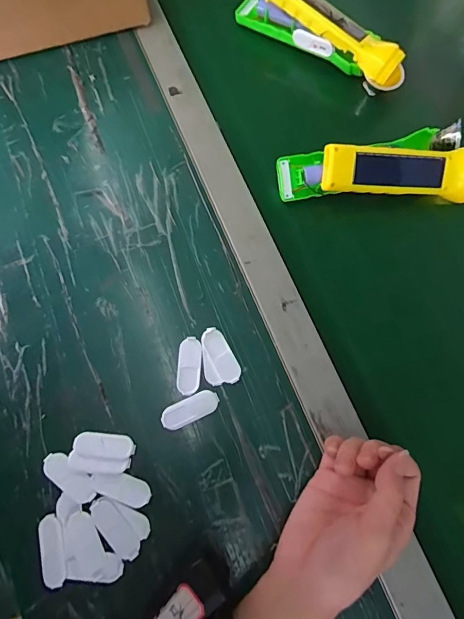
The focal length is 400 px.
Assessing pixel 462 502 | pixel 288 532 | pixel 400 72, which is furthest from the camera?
pixel 400 72

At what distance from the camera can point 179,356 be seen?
361mm

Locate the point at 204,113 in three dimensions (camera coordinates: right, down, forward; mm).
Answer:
(-30, -218, 444)

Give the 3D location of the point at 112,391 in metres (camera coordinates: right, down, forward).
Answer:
(-0.105, 0.072, 0.357)

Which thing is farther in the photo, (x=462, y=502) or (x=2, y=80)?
(x=2, y=80)

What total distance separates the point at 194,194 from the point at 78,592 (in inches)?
14.11

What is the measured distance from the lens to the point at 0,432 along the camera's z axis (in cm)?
34.9

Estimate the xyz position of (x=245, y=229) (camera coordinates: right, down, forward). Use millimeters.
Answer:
(13, -80, 398)

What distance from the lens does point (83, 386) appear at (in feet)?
1.172

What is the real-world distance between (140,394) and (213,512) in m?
0.114

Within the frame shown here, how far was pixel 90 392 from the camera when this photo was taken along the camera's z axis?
1.168 ft

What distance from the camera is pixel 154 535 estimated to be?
1.062 ft

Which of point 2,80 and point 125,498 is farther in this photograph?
point 2,80

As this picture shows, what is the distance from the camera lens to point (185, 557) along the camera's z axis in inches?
12.50

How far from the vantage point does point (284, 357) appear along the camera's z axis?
0.361 meters

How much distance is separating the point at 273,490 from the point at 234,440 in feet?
0.167

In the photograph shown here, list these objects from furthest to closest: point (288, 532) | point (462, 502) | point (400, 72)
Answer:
point (400, 72), point (462, 502), point (288, 532)

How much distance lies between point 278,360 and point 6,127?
1.251ft

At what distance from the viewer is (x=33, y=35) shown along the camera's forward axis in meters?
0.442

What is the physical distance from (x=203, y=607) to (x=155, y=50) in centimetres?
53.4

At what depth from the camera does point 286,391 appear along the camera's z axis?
35.3 cm

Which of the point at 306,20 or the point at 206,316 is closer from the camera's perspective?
the point at 206,316

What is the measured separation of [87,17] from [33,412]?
0.420 meters
